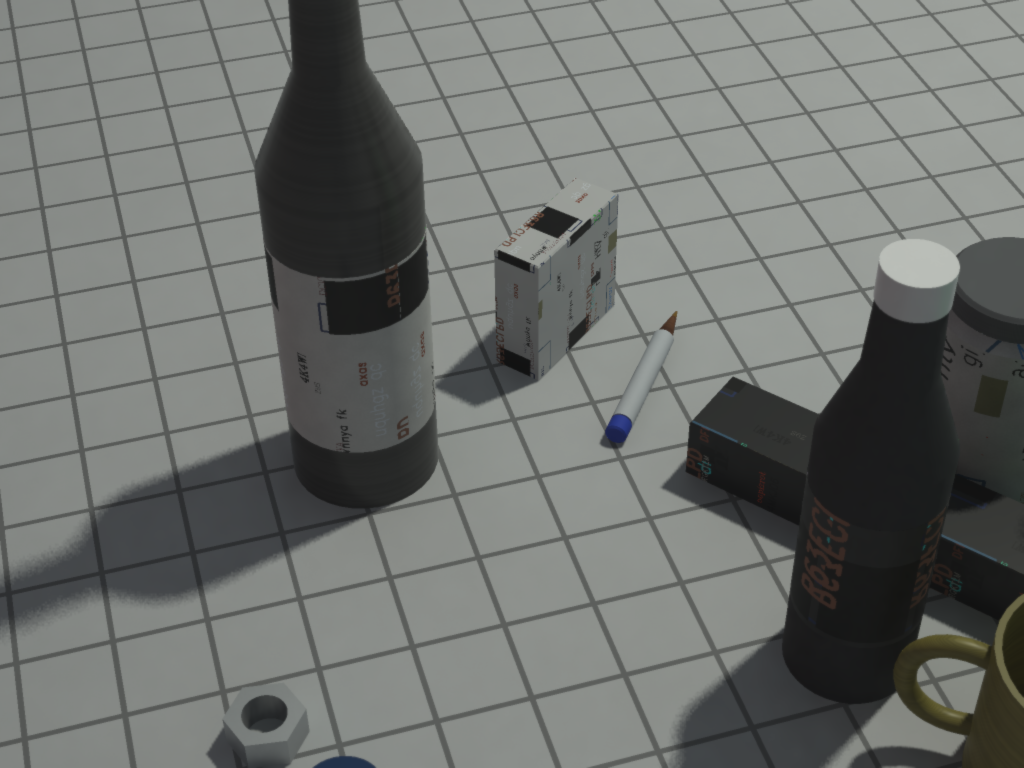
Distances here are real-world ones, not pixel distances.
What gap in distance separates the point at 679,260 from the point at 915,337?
37.7cm

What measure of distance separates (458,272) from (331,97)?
29.2 cm

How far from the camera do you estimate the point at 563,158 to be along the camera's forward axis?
110.9 cm

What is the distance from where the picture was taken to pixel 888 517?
0.706 meters

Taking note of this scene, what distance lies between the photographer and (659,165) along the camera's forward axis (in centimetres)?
110.2

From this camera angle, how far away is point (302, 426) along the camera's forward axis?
2.816 feet

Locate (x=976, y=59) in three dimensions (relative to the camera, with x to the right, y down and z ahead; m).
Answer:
(0.319, -0.223, 1.191)

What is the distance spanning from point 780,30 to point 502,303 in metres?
0.405

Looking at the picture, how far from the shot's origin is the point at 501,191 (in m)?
1.083

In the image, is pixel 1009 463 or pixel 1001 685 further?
pixel 1009 463

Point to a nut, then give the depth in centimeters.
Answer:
(259, 709), 78.0 centimeters

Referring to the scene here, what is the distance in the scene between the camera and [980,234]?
1045mm

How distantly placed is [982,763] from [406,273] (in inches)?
13.03

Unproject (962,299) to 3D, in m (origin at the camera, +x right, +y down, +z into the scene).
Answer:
(0.208, -0.039, 0.801)

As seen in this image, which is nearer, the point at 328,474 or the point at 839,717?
the point at 839,717

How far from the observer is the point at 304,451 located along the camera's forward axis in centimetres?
87.1

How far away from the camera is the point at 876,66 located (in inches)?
46.67

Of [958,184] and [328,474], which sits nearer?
[328,474]

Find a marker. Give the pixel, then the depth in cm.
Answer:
(641,382), 93.3 cm
